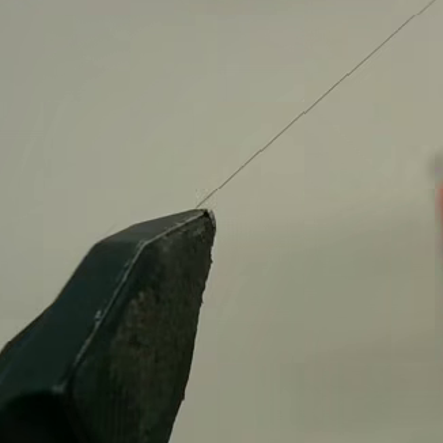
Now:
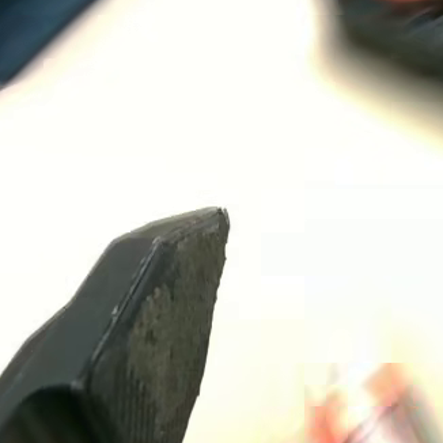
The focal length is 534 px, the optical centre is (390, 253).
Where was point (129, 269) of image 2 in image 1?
on the gripper
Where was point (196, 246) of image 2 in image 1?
on the gripper
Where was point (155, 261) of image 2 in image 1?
on the gripper
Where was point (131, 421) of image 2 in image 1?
on the gripper
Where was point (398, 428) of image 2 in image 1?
out of view
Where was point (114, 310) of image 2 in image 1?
on the gripper
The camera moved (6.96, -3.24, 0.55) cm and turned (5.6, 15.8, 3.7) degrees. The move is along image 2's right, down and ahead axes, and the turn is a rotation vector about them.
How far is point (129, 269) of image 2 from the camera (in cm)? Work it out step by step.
In image 1: it moves with the camera, so can't triangulate
Depth by eye ≈ 6.6 cm
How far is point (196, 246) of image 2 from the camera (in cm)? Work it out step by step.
In image 1: it moves with the camera, so can't triangulate
Depth by eye ≈ 8.2 cm
